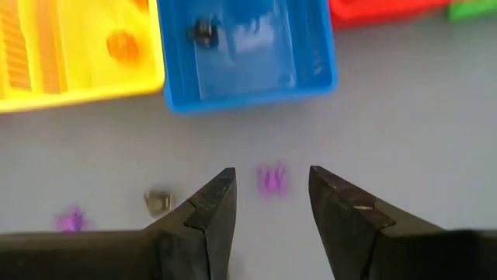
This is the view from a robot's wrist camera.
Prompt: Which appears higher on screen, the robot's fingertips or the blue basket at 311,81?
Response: the blue basket at 311,81

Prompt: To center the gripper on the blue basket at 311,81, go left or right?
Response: right

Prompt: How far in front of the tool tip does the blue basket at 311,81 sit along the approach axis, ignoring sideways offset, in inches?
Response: 3.9

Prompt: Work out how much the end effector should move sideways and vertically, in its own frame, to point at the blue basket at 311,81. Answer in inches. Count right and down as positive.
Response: [1.5, -1.2]

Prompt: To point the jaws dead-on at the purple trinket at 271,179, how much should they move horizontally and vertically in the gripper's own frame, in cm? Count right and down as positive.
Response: [1.0, 5.3]

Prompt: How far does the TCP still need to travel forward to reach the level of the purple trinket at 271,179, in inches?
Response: 3.8

